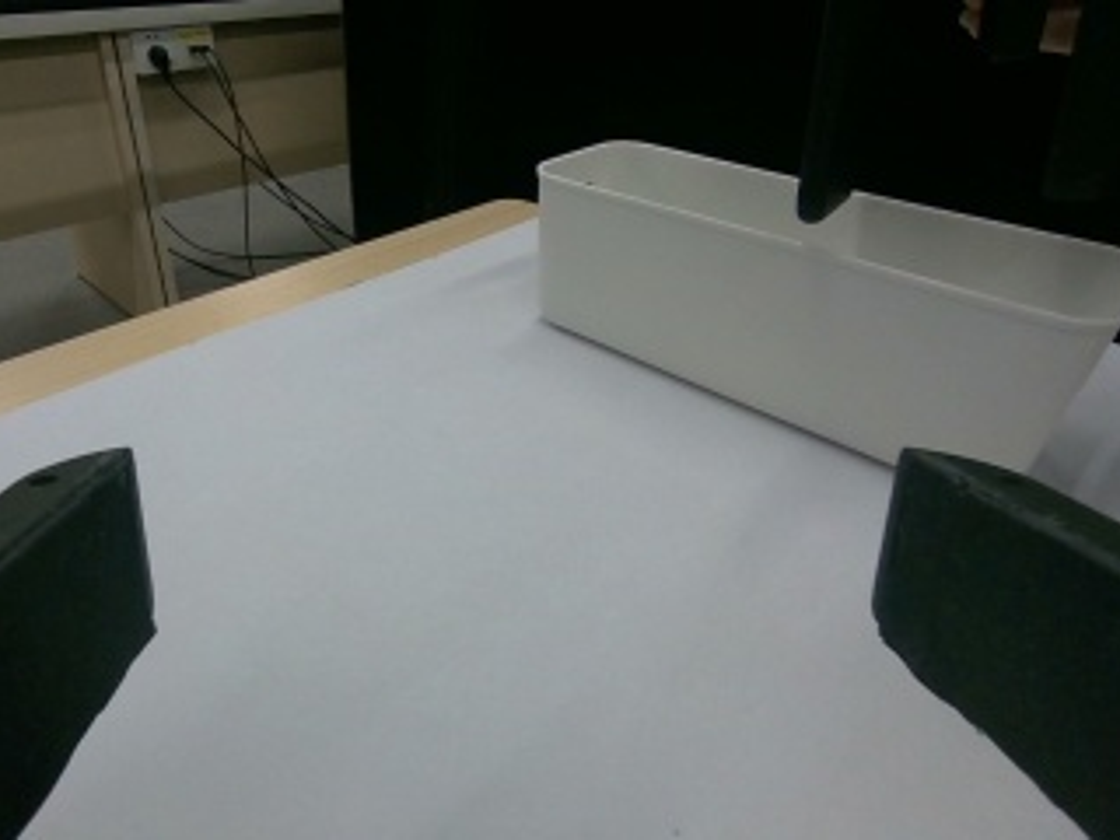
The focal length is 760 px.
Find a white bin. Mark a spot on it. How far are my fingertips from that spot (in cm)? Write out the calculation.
Where the fingertips would meet: pixel (516, 471), depth ≈ 11.4 cm
White bin: pixel (834, 316), depth ≈ 33.9 cm
Ahead = object depth - fingertip depth = 33.9 - 11.4 = 22.5 cm
Right of the fingertips ≈ 16.2 cm
Down from the fingertips ≈ -5.4 cm
Total distance = √(ahead² + right² + down²) = √(22.5² + 16.2² + (-5.4)²) = 28.2 cm
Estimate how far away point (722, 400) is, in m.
0.410
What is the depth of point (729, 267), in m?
0.365
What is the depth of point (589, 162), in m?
0.463
